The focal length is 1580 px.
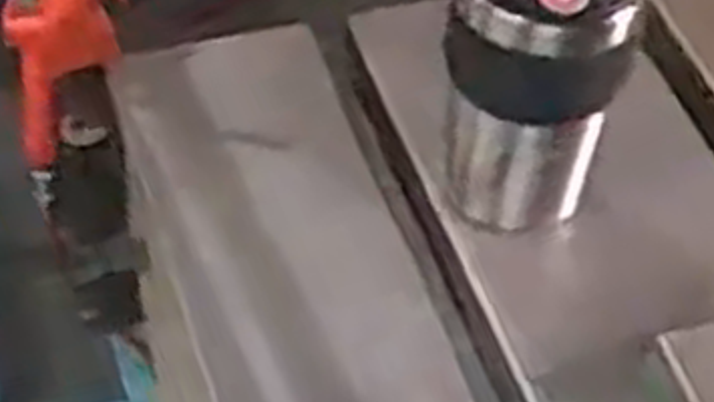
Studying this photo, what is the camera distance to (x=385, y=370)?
0.712 metres

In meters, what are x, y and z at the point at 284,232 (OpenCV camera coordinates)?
(-0.035, 0.015, 0.760)

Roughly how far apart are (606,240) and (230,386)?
0.209 m

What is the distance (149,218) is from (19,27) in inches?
5.57

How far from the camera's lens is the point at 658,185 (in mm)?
799

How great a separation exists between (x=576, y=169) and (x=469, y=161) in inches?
1.98

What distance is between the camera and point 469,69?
73.5 centimetres

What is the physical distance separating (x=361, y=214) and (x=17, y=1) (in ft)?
0.701

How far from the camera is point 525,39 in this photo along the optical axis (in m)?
0.714

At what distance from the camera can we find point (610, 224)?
806 millimetres

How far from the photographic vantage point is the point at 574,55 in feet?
2.337

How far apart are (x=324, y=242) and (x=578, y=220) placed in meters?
0.133

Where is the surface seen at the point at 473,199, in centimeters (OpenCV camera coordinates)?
(5.7, 0.0, 78.8)

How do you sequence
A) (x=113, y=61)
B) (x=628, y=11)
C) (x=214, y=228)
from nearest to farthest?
(x=628, y=11) → (x=214, y=228) → (x=113, y=61)

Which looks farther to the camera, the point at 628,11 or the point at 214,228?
the point at 214,228

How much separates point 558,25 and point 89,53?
28.2cm

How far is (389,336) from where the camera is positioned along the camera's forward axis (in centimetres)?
72.2

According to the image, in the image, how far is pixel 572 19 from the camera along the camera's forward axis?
0.691 meters

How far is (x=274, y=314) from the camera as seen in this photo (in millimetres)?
742

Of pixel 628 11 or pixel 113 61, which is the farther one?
pixel 113 61

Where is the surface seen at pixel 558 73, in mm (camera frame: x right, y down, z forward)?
(89, -57, 721)

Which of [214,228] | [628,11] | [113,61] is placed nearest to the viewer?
[628,11]

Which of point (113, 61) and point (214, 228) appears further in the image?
point (113, 61)
